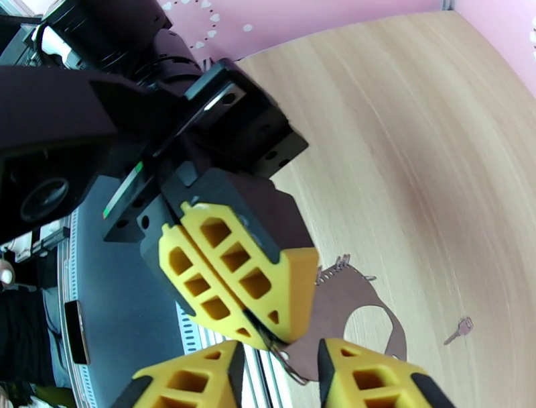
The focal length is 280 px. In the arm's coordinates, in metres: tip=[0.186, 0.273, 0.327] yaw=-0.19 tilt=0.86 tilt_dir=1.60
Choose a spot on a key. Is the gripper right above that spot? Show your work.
Key: at (465, 323)
Going straight down, the gripper lands at: (288, 348)
Offset right in the image ≈ 0.206 m
Offset up in the image ≈ -0.033 m (measured parallel to the ground, though from here the point appears above the landing spot)
Image right, in the arm's axes = (cos(yaw), sin(yaw)) = (cos(-0.19), sin(-0.19)) = (0.982, -0.189)
Image up, in the arm's axes = (-sin(yaw), cos(yaw)) = (0.189, 0.982)
Move = offset right * image right + offset up * image up = 0.206 * (0.982, -0.189) + (-0.033) * (0.189, 0.982) = (0.196, -0.071) m
New position = tip + move = (0.186, 0.273) + (0.196, -0.071) = (0.382, 0.202) m
Length of the move = sqrt(0.196^2 + (-0.071)^2) = 0.208 m
Lined up (within 0.02 m)? 0.208 >= 0.02, so no
